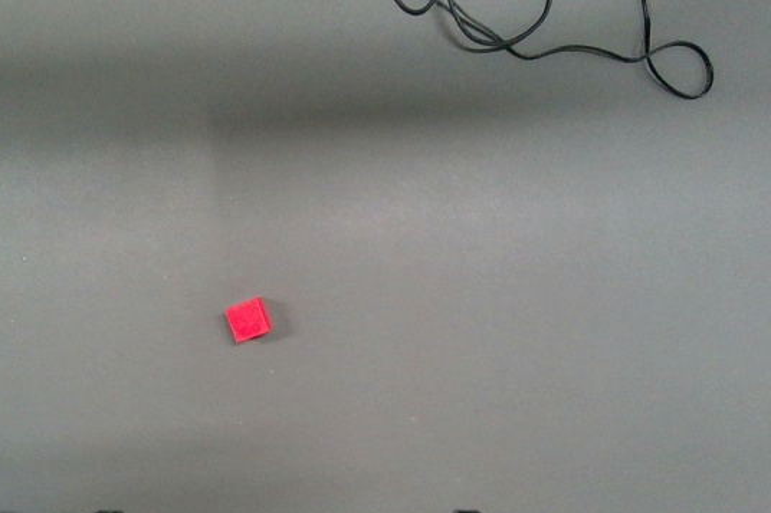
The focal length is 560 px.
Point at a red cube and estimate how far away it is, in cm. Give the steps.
Pixel: (248, 318)
Edge pixels: (242, 302), (255, 337)
Apparent size = √((255 - 242)² + (337 - 302)²) = 37 px
True size ≈ 4.0 cm
Distance = focal length × true size / apparent size = 560 × 4.0 / 37 = 60.5 cm
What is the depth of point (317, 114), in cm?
59.4
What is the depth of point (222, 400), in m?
0.625
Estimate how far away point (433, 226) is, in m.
0.605
